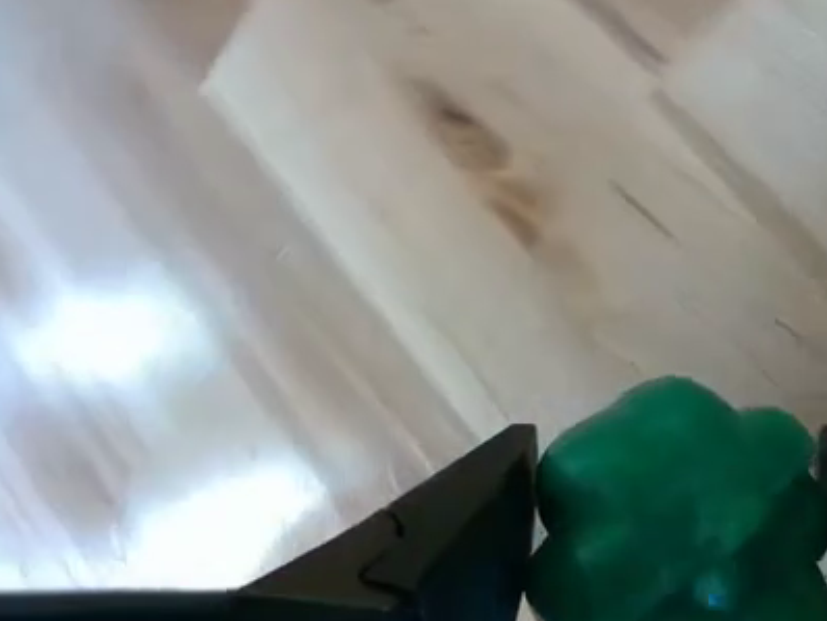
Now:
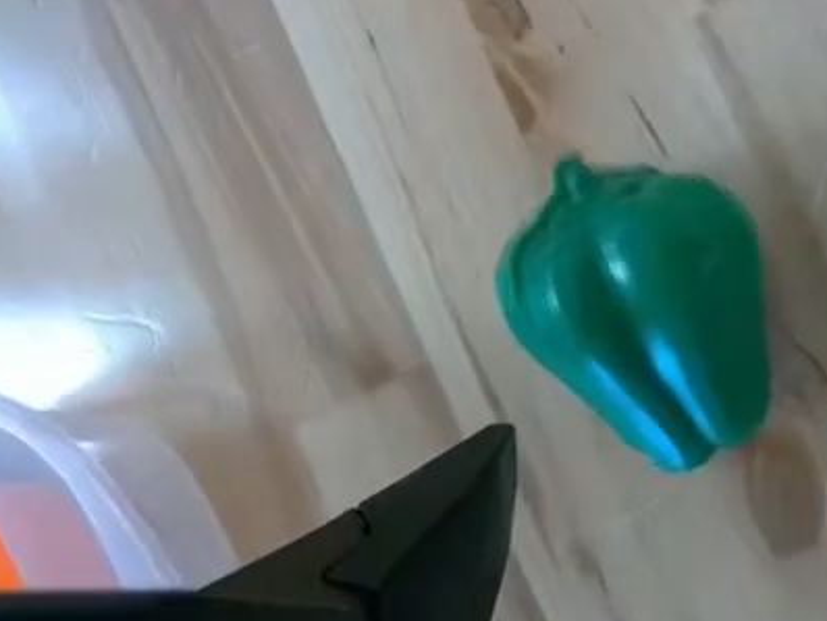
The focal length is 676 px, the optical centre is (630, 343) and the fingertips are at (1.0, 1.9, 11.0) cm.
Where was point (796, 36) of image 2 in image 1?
[749, 75]
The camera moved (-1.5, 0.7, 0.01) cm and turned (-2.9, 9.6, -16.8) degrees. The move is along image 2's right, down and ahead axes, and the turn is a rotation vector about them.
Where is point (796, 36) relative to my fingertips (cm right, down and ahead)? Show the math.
Same point in image 1: (749, 75)
Lens distortion: small
Without the rotation = (749, 75) rotated by (2.9, -9.6, 16.8) degrees = (714, 72)
Shift in x = 714 - 796 = -82 px
Pixels from centre = 714 - 630 = 84 px
Depth = (focal length * move right - pixels from centre * move ahead) / shift = (676 * (-1.5) - 84 * 0.01) / (-82) = (-1014 - 0.84) / (-82) = -1014.84 / (-82) = 12.4 cm
Right of the camera = (x - centre x) * depth / focal length = (796 - 630) * 12.4 / 676 = 3.0 cm
Down from the camera = (y - centre y) * depth / focal length = (36 - 343) * 12.4 / 676 = -5.6 cm
Offset = (right, down, depth) - fingertips = (3.0, -5.6, 12.4) - (1.0, 1.9, 11.0) = (2.0, -7.5, 1.4) cm
Is that point where the fingertips would close? no
